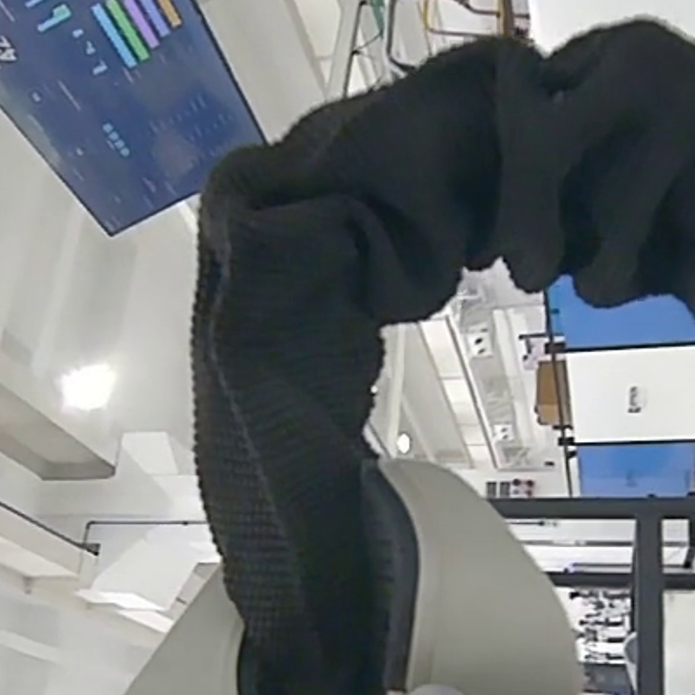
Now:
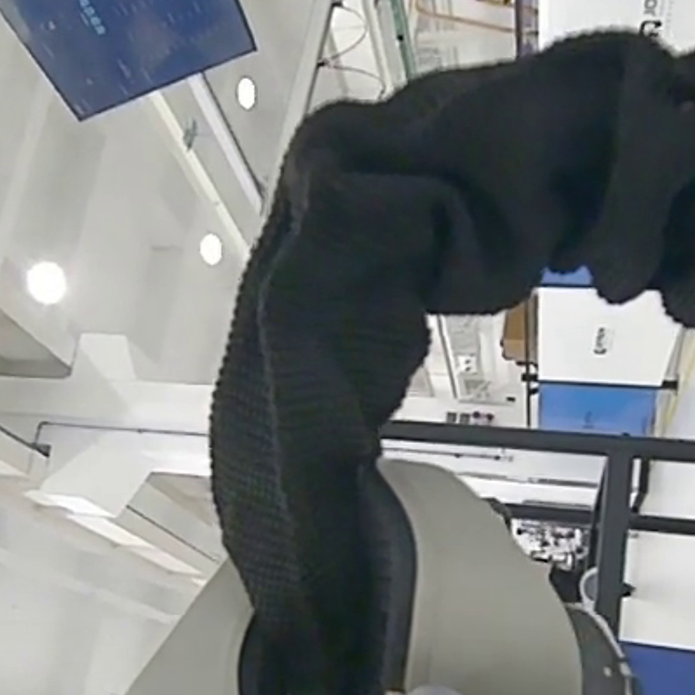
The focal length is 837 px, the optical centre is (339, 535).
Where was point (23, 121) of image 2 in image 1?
[59, 240]
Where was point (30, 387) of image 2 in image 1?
[77, 489]
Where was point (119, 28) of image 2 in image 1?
[143, 148]
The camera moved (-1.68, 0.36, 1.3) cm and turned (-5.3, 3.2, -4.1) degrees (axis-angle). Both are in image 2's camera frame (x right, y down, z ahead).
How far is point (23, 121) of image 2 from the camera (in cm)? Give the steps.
In image 1: (59, 240)
Lens distortion: too large to triangulate
Estimated depth: about 429.7 cm
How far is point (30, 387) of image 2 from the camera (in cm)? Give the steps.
In image 1: (77, 489)
Lens distortion: small
Without the rotation = (77, 489) rotated by (5.3, -3.2, 4.1) degrees = (29, 388)
Disparity in x = 29 - 30 = -1 px, too small to triangulate
Estimated depth: about 499.3 cm
